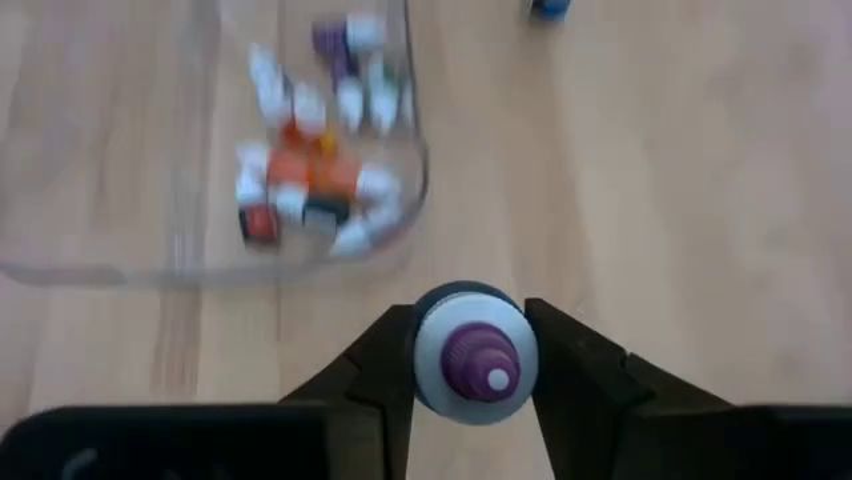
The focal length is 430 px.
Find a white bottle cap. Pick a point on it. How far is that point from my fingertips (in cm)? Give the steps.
Where the fingertips would meet: at (470, 314), depth ≈ 10.9 cm
White bottle cap: at (365, 26), depth ≈ 29.0 cm
Ahead = object depth − fingertip depth = 29.0 − 10.9 = 18.1 cm
Right of the fingertips ≈ -5.4 cm
Down from the fingertips ≈ -16.4 cm
Distance = √(ahead² + right² + down²) = √(18.1² + (-5.4)² + (-16.4)²) = 25.0 cm
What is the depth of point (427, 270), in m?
0.263
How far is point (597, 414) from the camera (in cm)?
6.6
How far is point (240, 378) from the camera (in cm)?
25.0
